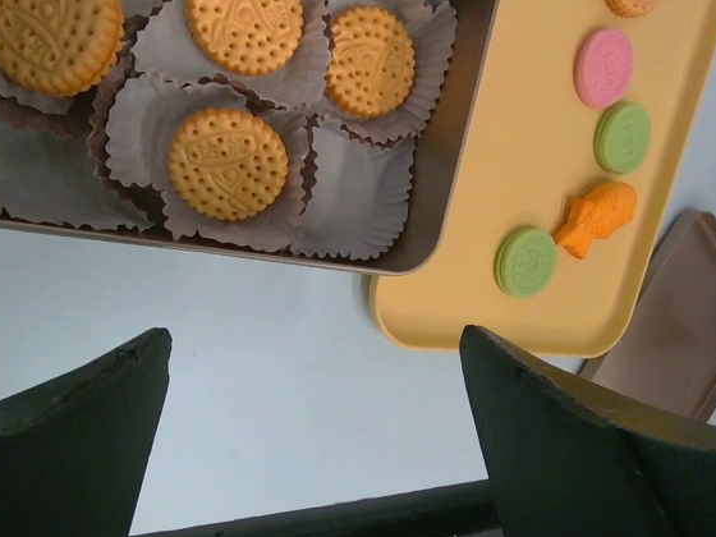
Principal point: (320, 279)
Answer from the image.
> Position of the pink cookie w.r.t. the fingertips, camera axes x right, y down, z forward, in centimeters.
(17.2, -14.6, 14.7)
